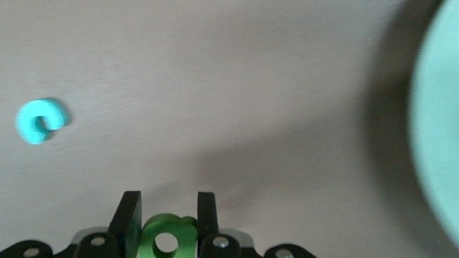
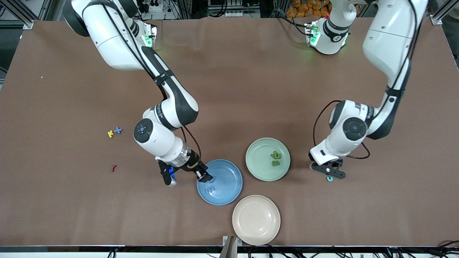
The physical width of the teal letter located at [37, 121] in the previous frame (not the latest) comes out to 2.8cm.
